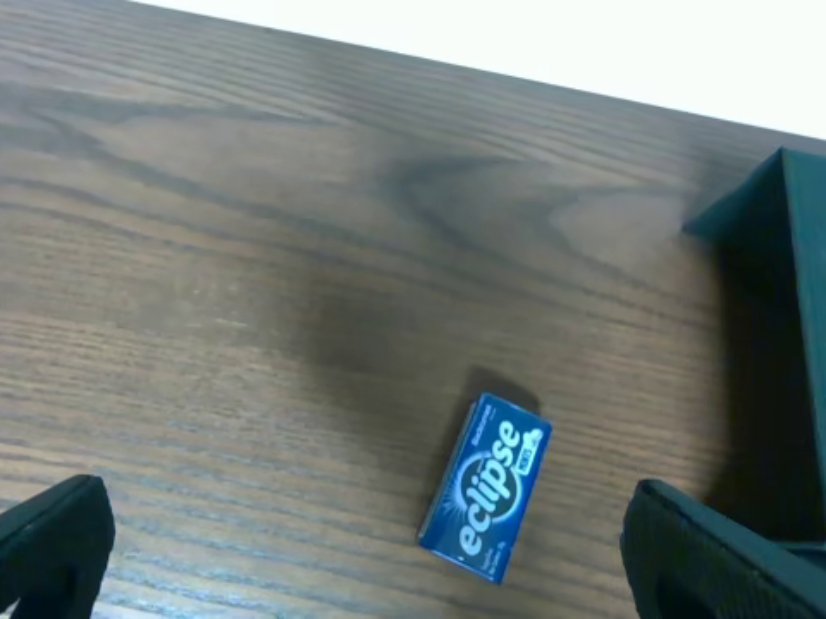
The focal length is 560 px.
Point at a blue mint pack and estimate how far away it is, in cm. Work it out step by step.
Pixel: (489, 489)
Edges: (458, 564), (521, 408)
Size in pixels = √((521 − 458)² + (564 − 408)²) = 168 px
Real size ≈ 7.7 cm
Distance from the camera = focal length × real size / size in pixels = 560 × 7.7 / 168 = 25.7 cm
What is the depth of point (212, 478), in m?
0.264
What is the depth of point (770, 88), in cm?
36.4
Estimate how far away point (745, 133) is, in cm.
37.5
